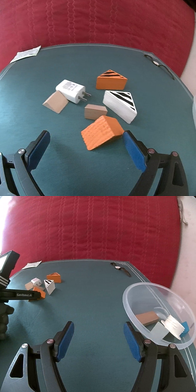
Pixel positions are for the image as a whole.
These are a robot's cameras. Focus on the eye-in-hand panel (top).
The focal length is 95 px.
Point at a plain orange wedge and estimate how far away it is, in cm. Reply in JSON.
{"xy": [100, 132], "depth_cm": 11.0}
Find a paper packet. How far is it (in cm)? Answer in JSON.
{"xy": [26, 53], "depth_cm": 32.7}
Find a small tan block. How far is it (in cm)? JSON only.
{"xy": [95, 111], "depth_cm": 12.9}
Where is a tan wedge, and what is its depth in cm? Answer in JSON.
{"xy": [55, 103], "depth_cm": 14.8}
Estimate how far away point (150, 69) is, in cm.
26.5
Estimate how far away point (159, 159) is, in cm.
5.0
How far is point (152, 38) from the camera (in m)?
0.351
